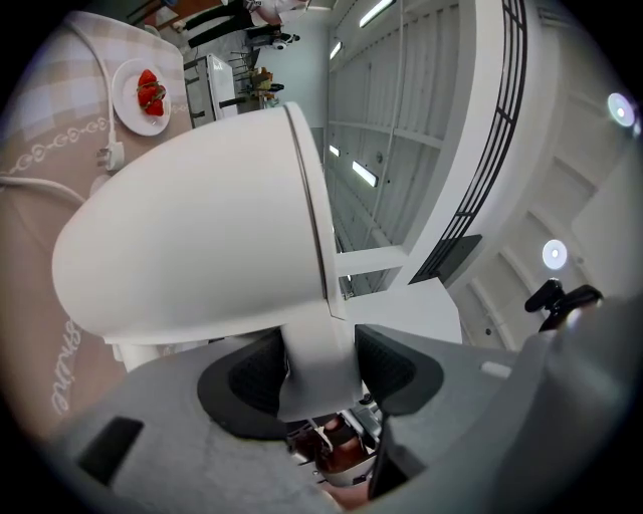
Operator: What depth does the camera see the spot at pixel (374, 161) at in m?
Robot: 2.82m
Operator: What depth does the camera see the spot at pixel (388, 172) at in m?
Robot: 2.47m
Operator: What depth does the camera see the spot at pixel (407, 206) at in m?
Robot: 2.19m
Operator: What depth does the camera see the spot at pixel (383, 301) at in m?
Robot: 2.62m
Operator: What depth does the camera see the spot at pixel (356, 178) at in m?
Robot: 3.89m
